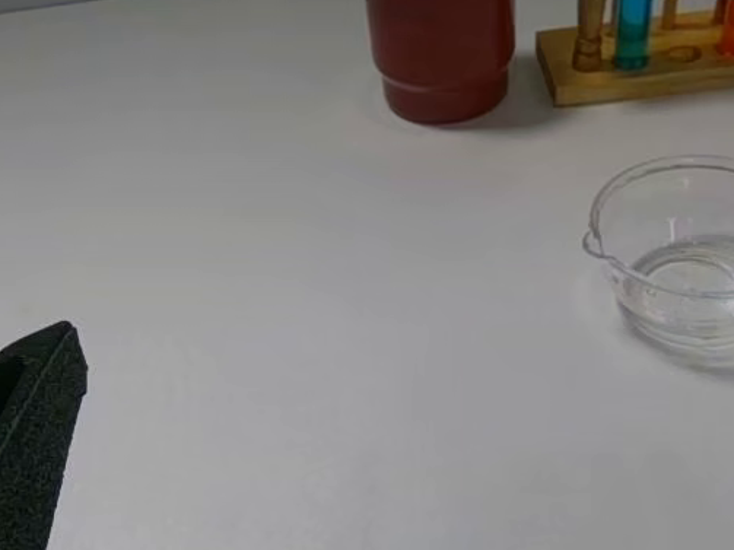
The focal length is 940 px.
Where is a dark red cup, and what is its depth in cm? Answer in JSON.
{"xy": [438, 5], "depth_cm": 46.0}
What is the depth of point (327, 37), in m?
0.605
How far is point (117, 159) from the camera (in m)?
0.529
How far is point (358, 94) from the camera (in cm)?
55.0
